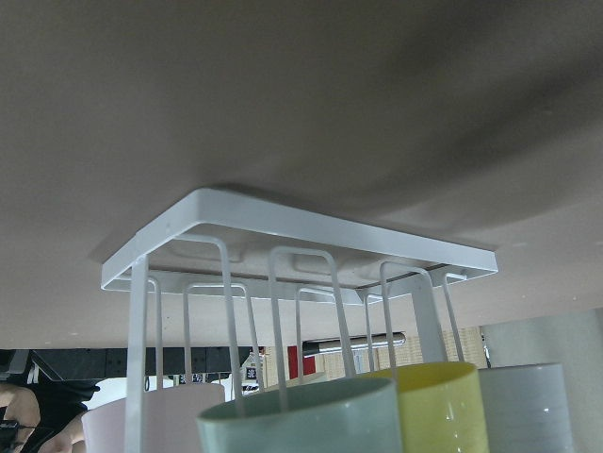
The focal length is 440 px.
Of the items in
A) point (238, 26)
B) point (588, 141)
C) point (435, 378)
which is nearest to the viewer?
point (238, 26)

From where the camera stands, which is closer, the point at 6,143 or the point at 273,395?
the point at 6,143

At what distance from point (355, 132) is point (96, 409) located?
188 mm

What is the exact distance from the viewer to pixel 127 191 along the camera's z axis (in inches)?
6.75

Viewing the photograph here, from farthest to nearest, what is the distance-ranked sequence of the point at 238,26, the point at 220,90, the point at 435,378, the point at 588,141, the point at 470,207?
the point at 435,378, the point at 470,207, the point at 588,141, the point at 220,90, the point at 238,26

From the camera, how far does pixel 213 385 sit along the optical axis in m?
0.24

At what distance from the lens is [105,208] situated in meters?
0.19

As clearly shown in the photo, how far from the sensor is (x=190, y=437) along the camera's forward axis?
0.22 m

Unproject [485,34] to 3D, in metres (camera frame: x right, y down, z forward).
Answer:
(0.044, -0.047, 0.105)

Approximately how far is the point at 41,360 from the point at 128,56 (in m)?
0.71

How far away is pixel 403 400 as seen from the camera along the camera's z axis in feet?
0.62

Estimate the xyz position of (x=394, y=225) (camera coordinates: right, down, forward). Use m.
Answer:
(0.050, -0.002, 0.236)

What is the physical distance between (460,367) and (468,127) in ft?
0.47

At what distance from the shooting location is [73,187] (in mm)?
165

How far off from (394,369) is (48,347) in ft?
1.94

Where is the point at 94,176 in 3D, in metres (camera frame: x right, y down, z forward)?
(-0.075, -0.019, 0.158)

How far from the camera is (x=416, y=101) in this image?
0.13m

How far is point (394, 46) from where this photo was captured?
107 mm

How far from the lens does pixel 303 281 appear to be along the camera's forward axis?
0.35 m

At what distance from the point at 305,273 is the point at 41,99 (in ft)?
0.76

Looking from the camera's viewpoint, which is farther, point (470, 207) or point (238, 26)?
point (470, 207)

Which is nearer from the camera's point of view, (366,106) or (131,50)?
(131,50)

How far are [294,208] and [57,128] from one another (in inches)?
3.95
